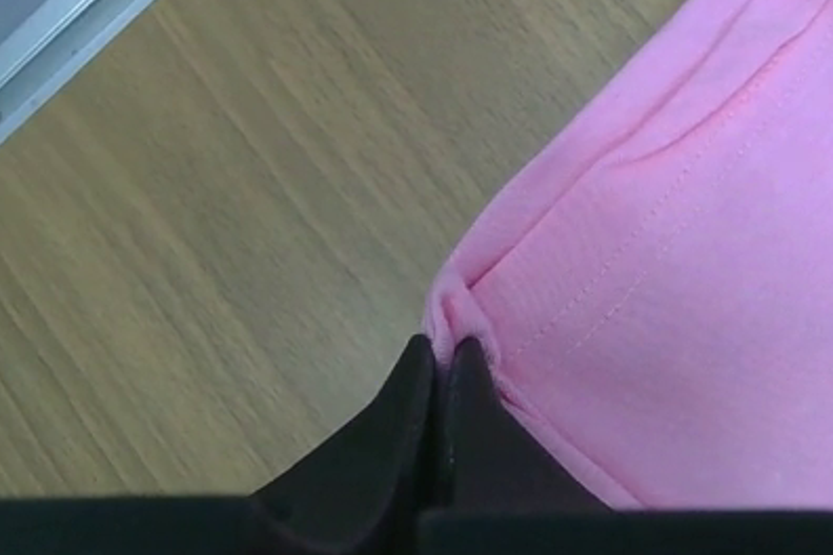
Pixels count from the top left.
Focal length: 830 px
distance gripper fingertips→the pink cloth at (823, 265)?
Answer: About 0.079 m.
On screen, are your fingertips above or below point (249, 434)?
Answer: Above.
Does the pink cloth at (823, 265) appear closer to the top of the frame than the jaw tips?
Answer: Yes.
